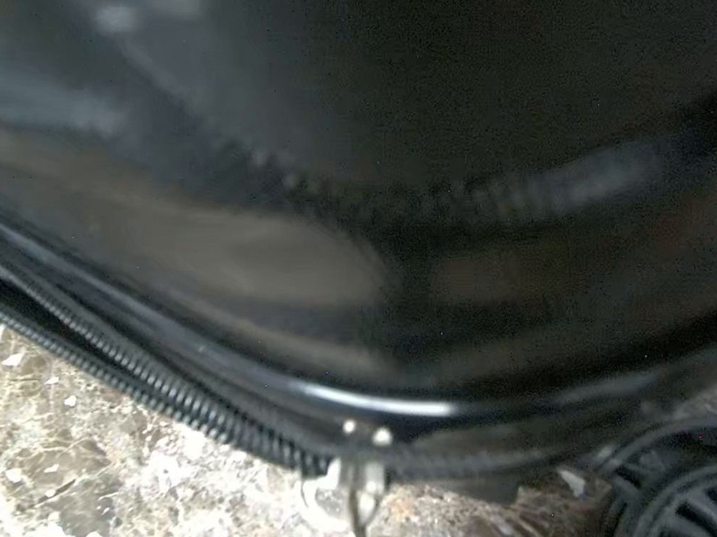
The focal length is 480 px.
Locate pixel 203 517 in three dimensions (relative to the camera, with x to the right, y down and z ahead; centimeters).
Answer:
(-5.6, 8.4, 16.8)

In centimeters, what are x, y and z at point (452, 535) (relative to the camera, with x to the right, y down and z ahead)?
(3.0, 7.9, 14.8)

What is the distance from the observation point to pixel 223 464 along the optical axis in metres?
0.177

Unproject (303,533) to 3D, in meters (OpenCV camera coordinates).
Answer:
(-0.019, 0.084, 0.158)

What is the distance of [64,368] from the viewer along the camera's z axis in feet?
0.713

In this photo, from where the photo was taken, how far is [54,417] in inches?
8.02

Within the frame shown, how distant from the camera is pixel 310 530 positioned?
15.8 cm

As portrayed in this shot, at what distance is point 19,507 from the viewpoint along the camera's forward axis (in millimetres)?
186

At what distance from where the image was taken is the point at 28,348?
0.747 ft

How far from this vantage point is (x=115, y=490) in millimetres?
181

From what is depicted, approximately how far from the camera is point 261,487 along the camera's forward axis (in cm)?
16.9

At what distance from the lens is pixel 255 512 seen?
16.5cm
